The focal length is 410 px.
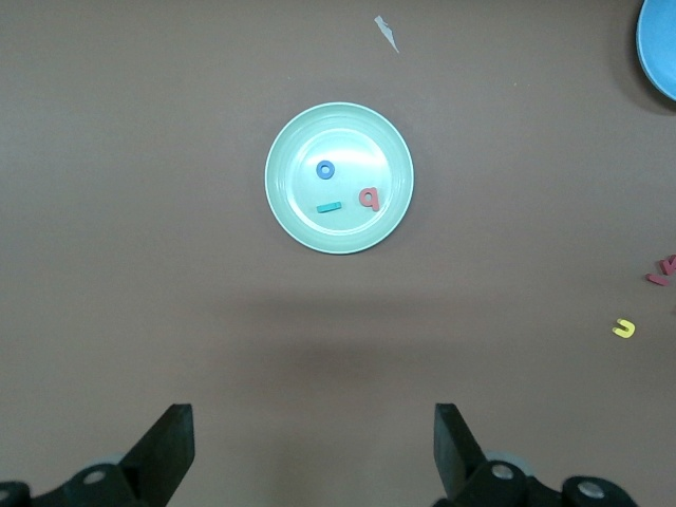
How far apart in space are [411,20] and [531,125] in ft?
0.694

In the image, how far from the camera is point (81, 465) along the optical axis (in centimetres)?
64.3

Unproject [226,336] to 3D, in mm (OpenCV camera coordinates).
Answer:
(-169, 115, 603)

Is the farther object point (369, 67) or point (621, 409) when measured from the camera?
point (621, 409)

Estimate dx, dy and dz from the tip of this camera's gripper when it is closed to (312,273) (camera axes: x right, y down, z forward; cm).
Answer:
(-3.1, -4.1, 42.1)

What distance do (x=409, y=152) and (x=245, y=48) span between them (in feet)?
0.857

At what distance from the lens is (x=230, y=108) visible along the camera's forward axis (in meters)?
0.559

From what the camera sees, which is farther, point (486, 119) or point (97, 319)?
point (97, 319)

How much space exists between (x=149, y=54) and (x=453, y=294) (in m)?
0.535

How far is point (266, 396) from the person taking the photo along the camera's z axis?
61.3cm

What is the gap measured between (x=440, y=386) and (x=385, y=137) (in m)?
0.364

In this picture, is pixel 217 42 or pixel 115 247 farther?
pixel 115 247

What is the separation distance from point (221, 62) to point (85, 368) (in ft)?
1.621

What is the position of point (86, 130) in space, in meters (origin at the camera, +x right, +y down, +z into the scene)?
(-0.358, -0.180, 0.570)

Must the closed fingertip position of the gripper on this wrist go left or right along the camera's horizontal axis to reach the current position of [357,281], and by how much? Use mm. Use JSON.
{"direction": "right", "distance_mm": 34}

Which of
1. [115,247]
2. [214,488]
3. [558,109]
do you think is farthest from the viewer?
[214,488]

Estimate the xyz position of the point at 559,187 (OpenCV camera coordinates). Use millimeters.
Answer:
(298, -97, 556)

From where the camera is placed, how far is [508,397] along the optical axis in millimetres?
599

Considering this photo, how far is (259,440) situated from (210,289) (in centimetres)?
24.4

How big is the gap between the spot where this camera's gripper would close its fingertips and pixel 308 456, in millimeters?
522

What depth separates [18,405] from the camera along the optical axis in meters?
0.632

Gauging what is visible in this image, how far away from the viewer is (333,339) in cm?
59.7

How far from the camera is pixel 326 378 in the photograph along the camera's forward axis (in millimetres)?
606

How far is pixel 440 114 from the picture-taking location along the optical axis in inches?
21.61

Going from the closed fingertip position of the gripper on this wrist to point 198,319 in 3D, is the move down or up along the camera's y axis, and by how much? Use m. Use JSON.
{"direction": "down", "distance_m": 0.028}

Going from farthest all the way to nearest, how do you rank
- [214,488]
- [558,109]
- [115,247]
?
1. [214,488]
2. [115,247]
3. [558,109]

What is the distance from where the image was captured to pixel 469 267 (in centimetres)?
57.6
